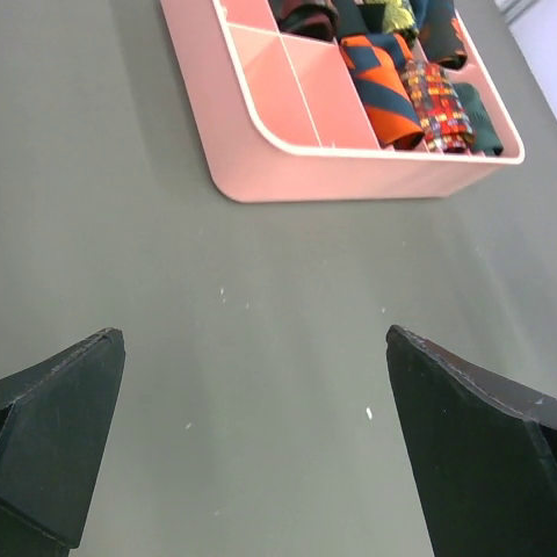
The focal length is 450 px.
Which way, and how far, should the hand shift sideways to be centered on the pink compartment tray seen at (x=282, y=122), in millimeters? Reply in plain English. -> The off-center distance of the pink compartment tray from the gripper centerline is 23 millimeters to the right.
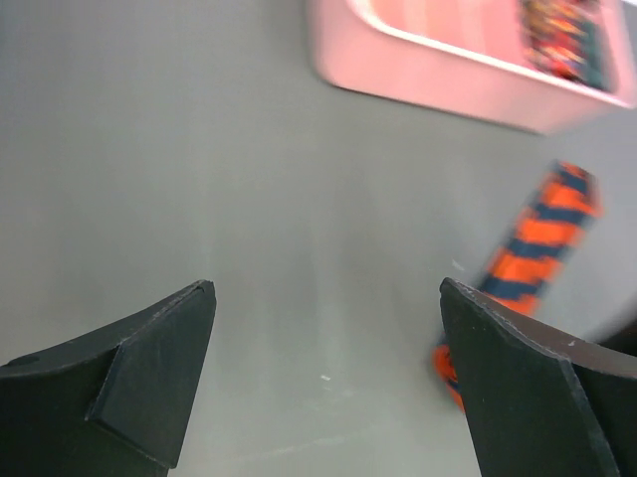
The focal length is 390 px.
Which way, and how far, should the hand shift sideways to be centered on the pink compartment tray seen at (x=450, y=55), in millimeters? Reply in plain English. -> The off-center distance of the pink compartment tray from the gripper centerline is 91 millimeters to the right.
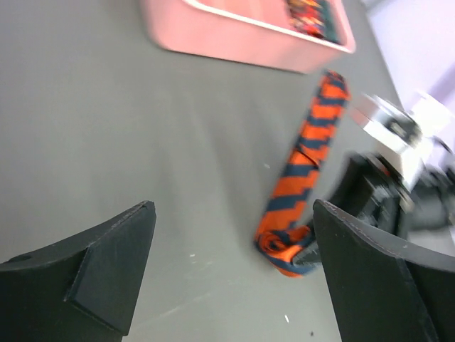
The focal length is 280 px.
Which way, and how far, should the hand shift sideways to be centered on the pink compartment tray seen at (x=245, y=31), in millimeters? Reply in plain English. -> The off-center distance of the pink compartment tray from the gripper centerline is 13 millimeters to the right.
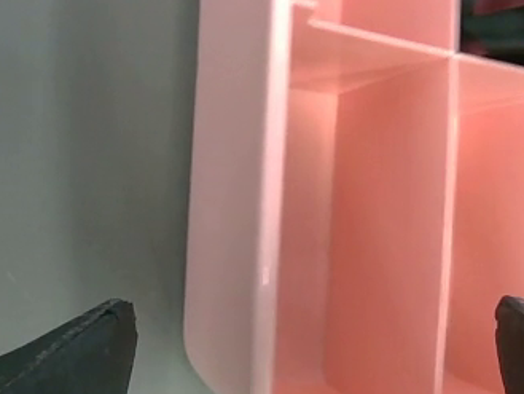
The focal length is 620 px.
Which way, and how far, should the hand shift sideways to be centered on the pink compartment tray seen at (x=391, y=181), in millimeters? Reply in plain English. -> The off-center distance of the pink compartment tray from the gripper centerline is 26 millimeters to the right.
